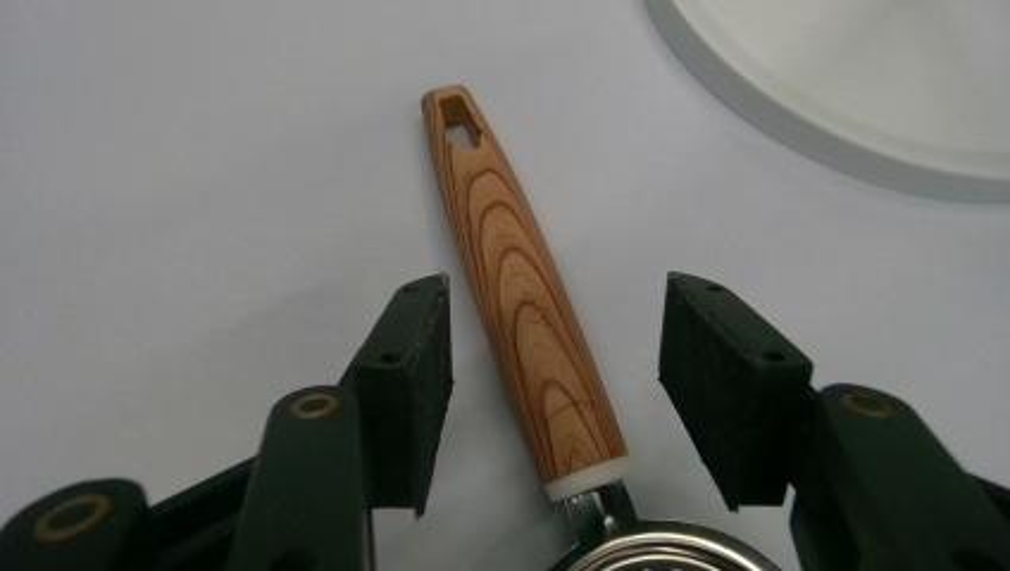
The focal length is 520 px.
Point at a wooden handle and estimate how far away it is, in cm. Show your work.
Location: (525, 305)
Edges: (474, 296), (554, 266)
Apparent size = √((554 − 474)² + (296 − 266)²) = 85 px
Real size ≈ 2.6 cm
Distance from the camera = focal length × real size ÷ apparent size = 520 × 2.6 ÷ 85 = 15.9 cm
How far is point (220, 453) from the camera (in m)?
0.13
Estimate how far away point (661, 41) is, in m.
0.23
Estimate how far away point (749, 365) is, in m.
0.07
